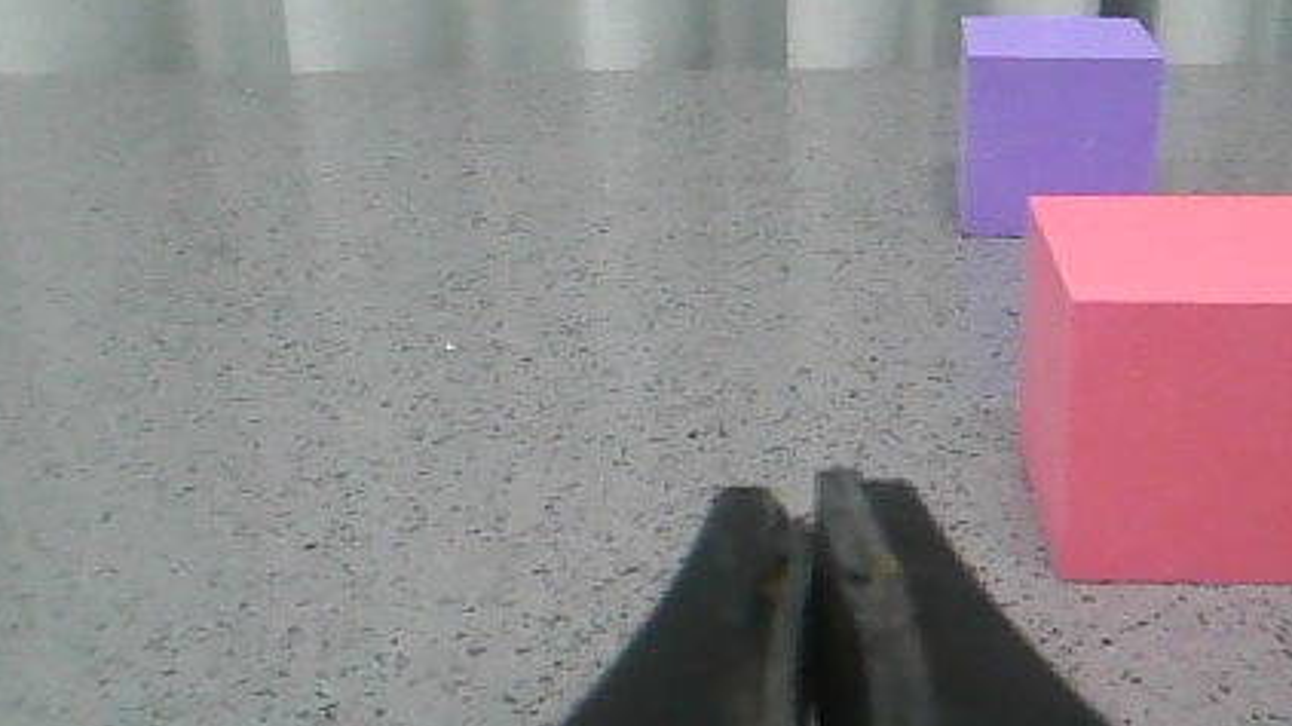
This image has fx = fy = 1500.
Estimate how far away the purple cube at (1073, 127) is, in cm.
46.8
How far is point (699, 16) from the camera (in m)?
0.72
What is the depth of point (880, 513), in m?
0.11
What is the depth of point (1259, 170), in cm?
55.2
